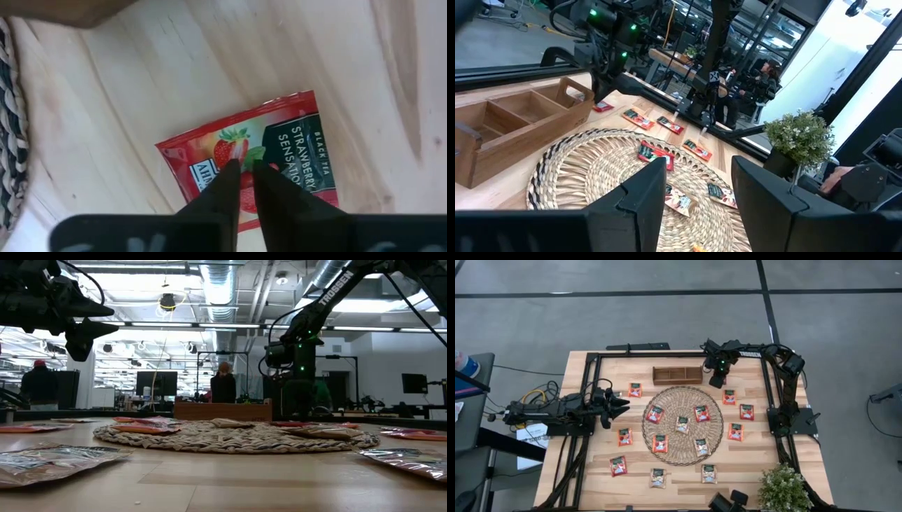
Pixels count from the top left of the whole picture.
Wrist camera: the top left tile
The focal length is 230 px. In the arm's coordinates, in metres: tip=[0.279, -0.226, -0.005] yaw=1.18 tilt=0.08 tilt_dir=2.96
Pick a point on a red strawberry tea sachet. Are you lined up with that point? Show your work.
Red strawberry tea sachet: at (280, 151)
Going straight down, the gripper lands at: (246, 163)
Gap right in the picture ≈ 0.015 m
Gap up in the picture ≈ 0.008 m
Picture right, in the arm's axes = (cos(yaw), sin(yaw)) = (cos(1.18), sin(1.18)) = (0.381, 0.925)
Picture up, in the arm's axes = (-sin(yaw), cos(yaw)) = (-0.925, 0.381)
Move = gap right × picture right + gap up × picture up = 0.015 × (0.381, 0.925) + 0.008 × (-0.925, 0.381) = (-0.002, 0.017) m
Target = tip + move = (0.279, -0.226) + (-0.002, 0.017) = (0.277, -0.209) m
Length of the move = √((-0.002)² + 0.017²) = 0.017 m
Lined up (within 0.02 m)? 0.017 < 0.02, so yes
